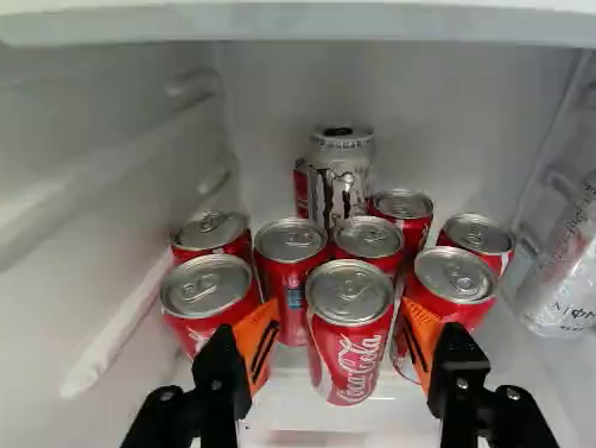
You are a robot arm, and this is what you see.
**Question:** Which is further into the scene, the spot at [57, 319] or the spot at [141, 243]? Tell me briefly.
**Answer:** The spot at [141, 243] sits farther back.

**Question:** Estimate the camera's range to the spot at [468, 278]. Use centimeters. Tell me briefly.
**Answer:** The depth is 17 cm.

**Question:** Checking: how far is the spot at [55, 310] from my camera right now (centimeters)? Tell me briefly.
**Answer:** Roughly 15 cm from the viewpoint.

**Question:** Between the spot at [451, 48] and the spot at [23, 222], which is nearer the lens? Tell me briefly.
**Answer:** That would be the spot at [23, 222].

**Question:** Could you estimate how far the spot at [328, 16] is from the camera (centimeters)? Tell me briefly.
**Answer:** The depth is 7 cm.

